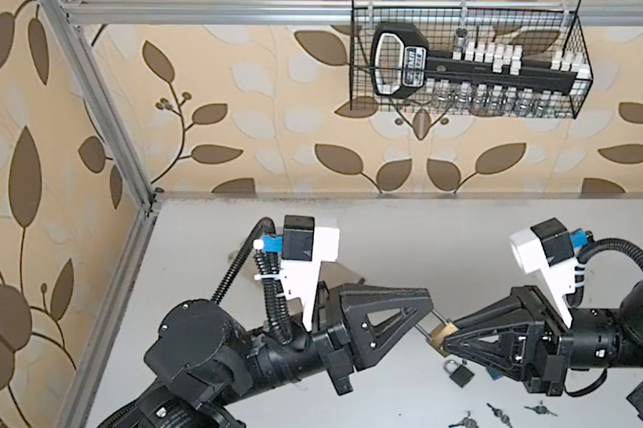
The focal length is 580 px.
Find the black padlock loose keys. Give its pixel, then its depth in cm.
(468, 421), 90.9 cm
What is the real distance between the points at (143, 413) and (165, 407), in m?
0.02
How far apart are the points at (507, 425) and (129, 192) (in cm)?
90.1
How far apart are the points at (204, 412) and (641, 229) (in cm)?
98.3
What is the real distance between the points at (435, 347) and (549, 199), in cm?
79.3
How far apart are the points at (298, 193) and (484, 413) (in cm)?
61.9
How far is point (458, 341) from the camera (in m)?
0.53
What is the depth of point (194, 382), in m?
0.43
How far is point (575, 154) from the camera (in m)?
1.19
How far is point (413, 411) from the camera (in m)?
0.92
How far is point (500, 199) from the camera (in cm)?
122.8
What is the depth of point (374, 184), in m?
1.25
